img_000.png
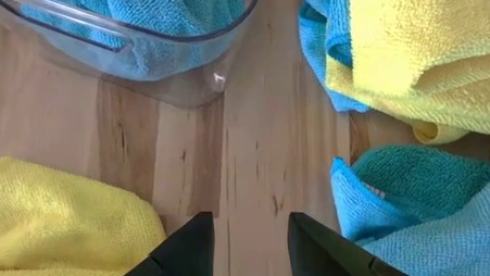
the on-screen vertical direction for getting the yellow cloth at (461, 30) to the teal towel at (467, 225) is down
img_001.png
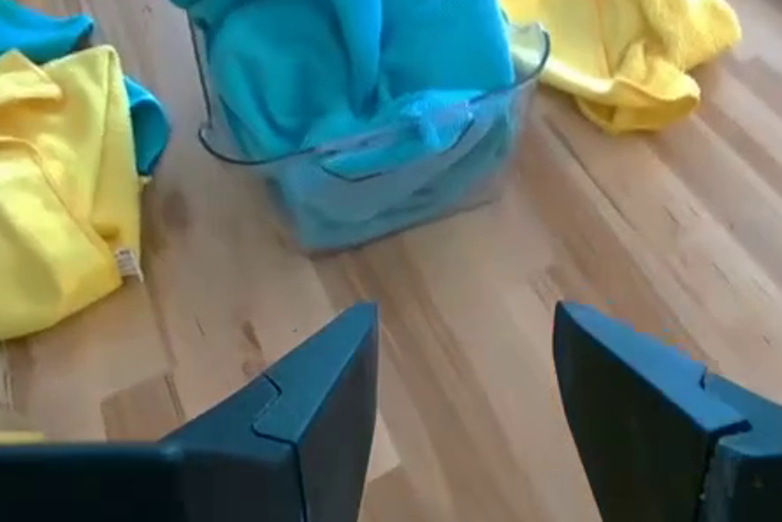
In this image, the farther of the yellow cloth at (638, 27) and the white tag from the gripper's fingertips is the yellow cloth.
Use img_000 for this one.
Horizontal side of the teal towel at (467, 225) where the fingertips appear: left
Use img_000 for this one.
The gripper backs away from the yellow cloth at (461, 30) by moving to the left.
